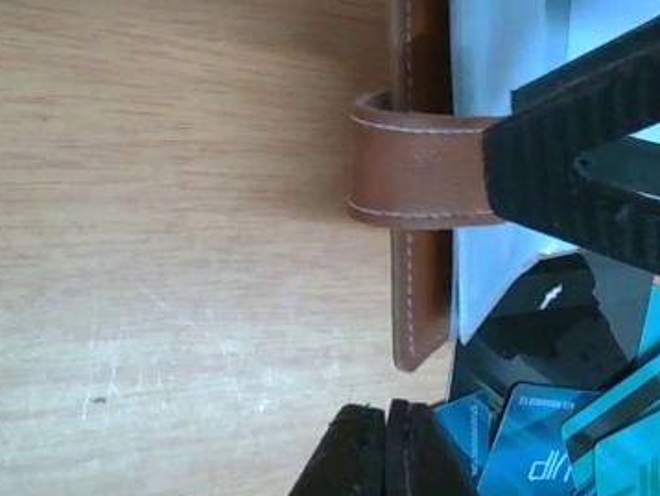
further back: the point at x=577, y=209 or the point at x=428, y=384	the point at x=428, y=384
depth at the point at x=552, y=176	11.0 centimetres
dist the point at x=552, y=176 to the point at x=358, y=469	5.8 centimetres
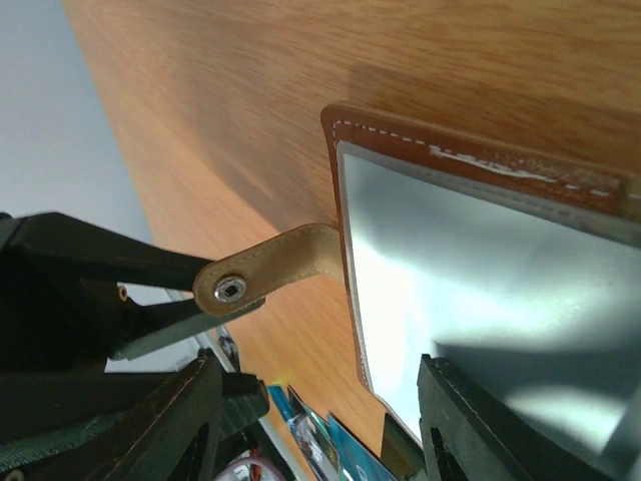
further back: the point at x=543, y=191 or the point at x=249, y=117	the point at x=249, y=117
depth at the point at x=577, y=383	6.3 centimetres
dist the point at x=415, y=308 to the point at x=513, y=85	5.0 centimetres
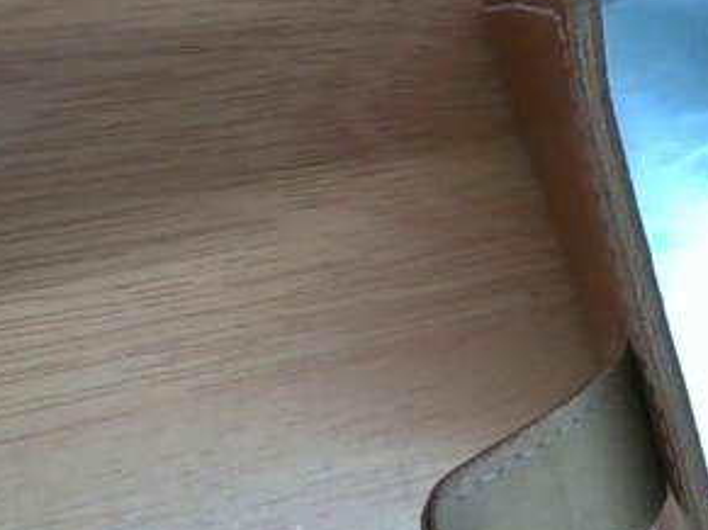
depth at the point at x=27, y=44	13.1 centimetres
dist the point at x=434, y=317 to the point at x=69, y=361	5.7 centimetres
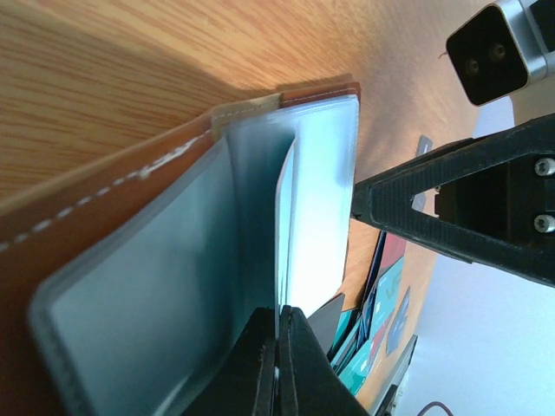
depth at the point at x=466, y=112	49.7 centimetres
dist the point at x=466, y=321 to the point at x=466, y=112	47.5 centimetres
